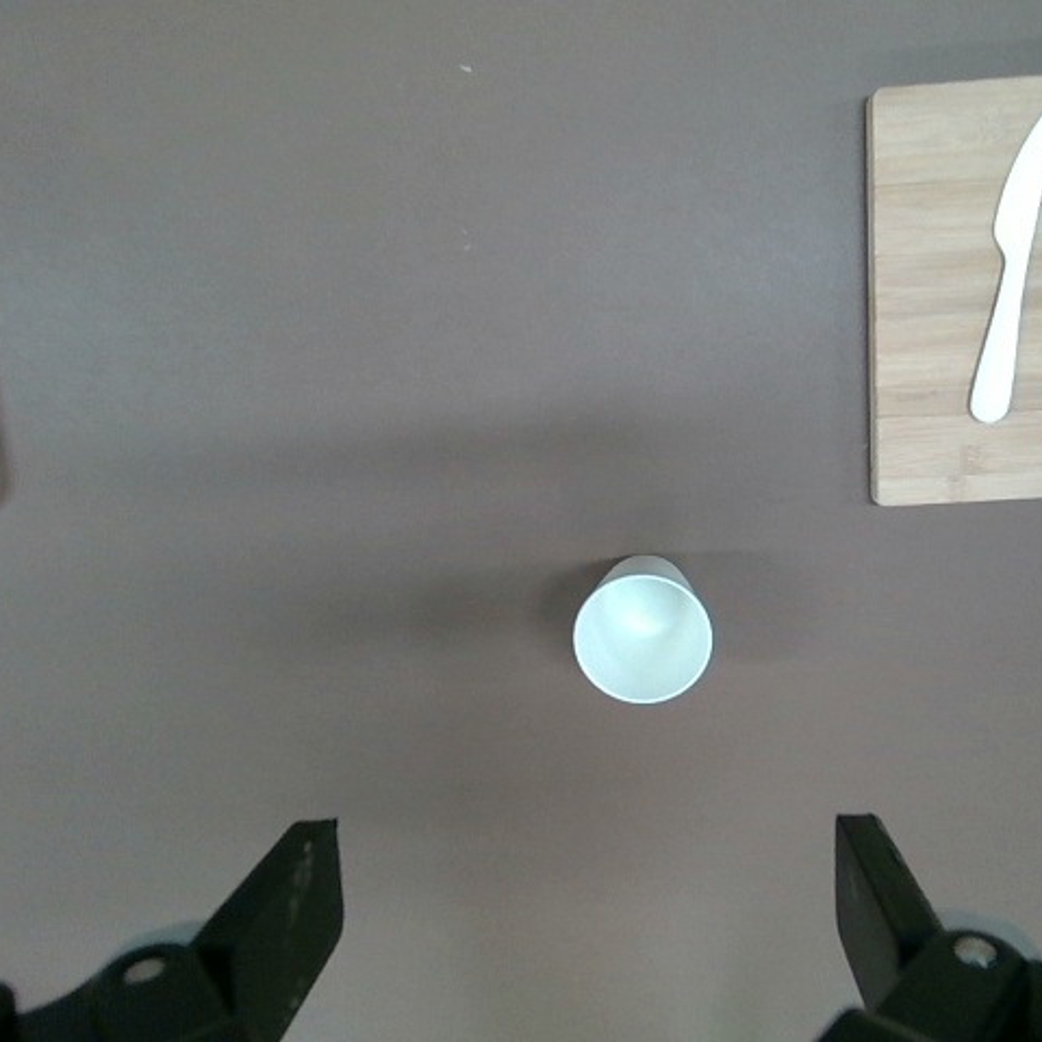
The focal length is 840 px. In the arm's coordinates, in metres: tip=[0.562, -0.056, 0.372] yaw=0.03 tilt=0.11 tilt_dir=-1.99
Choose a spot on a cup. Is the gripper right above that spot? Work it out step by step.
Cup: pixel (645, 639)
Where the gripper would land: (647, 493)
Gap right in the picture ~ -0.002 m
Gap up in the picture ~ -0.093 m
Picture right, in the arm's axes = (cos(yaw), sin(yaw)) = (cos(0.03), sin(0.03)) = (1.000, 0.030)
Picture up, in the arm's axes = (-sin(yaw), cos(yaw)) = (-0.030, 1.000)
Move = gap right * picture right + gap up * picture up = -0.002 * (1.000, 0.030) + (-0.093) * (-0.030, 1.000) = (0.001, -0.093) m
New position = tip + move = (0.562, -0.056) + (0.001, -0.093) = (0.563, -0.149) m
Length of the move = sqrt(0.001**2 + (-0.093)**2) = 0.093 m
Lined up (within 0.02 m)? 0.093 >= 0.02, so no
